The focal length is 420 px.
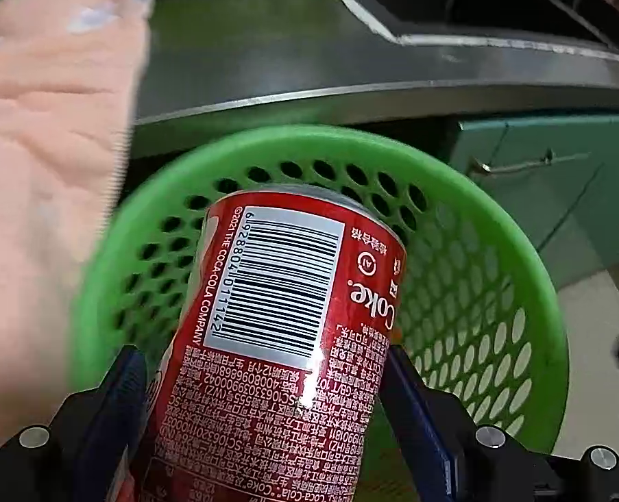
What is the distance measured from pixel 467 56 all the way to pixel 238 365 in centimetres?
34.6

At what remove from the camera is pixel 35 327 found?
158 millimetres

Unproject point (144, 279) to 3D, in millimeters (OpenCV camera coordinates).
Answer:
(-99, 18, 240)

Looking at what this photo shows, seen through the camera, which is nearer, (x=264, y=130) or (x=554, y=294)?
(x=554, y=294)

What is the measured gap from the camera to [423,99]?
11.77 inches

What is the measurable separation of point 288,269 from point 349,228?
19mm

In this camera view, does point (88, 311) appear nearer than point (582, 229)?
Yes

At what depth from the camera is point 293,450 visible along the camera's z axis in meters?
0.080

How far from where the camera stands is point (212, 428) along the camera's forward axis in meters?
0.081

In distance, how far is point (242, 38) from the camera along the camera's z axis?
11.89 inches

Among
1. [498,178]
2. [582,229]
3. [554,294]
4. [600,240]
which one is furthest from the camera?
[600,240]

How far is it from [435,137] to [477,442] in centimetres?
32.9

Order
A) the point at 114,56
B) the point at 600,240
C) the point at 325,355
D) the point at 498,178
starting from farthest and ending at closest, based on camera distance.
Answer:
the point at 600,240, the point at 498,178, the point at 114,56, the point at 325,355

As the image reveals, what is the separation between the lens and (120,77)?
23.5 centimetres

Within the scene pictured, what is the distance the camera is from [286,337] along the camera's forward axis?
0.089m

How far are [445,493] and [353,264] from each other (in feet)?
0.182

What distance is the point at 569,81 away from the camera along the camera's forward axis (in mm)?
342

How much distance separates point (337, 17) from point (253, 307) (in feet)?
1.101

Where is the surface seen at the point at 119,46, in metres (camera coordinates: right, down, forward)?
(-0.134, -0.149, 0.259)

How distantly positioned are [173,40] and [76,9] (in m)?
0.099

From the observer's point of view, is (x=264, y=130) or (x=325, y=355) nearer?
(x=325, y=355)

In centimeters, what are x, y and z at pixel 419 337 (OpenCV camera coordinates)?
(9.6, 7.4, 35.2)

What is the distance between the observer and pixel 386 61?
0.301 metres
